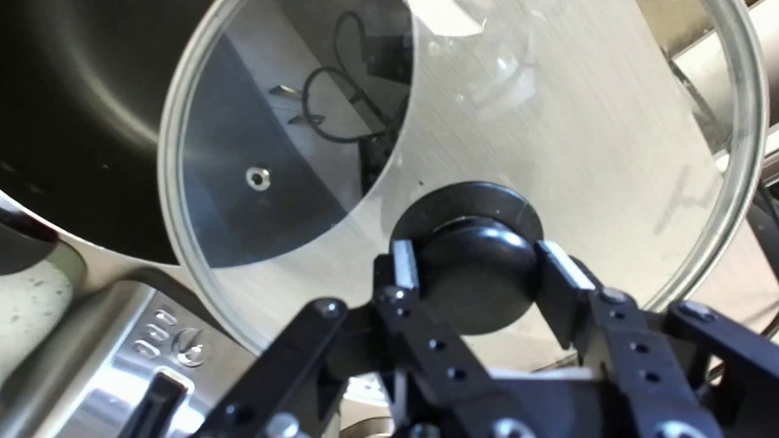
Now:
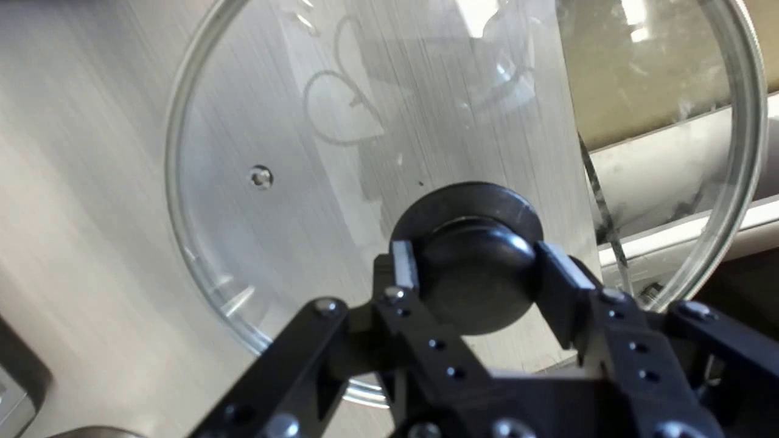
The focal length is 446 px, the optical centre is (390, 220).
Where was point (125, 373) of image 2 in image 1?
hidden
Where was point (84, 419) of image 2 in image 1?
[362, 419]
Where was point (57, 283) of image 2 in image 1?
hidden
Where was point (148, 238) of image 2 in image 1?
hidden
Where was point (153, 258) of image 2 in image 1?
hidden
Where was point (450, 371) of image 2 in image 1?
on the gripper
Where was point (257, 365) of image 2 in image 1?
on the gripper
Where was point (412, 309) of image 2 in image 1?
on the gripper
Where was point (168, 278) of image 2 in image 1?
hidden
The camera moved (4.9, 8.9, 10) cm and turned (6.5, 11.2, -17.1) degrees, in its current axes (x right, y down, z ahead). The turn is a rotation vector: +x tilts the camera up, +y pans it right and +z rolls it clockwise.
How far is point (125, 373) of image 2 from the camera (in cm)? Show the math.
Same point in image 1: hidden, so can't triangulate
Depth by eye ≈ 34.9 cm
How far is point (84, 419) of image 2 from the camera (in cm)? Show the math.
Same point in image 1: (362, 419)
Lens distortion: small
With the camera's turn undone = (362, 419) rotated by (-6.5, -11.2, 17.1) degrees = (196, 461)
Disparity in x = 196 − 84 = 112 px
Pixels from centre = 196 − 390 = -194 px
Depth = (focal length × move right − pixels from centre × move ahead) ÷ disparity = (446 × 4.9 − (-194) × 10) ÷ 112 = (2185.4 − (-1940)) ÷ 112 = 4125.4 ÷ 112 = 36.8 cm
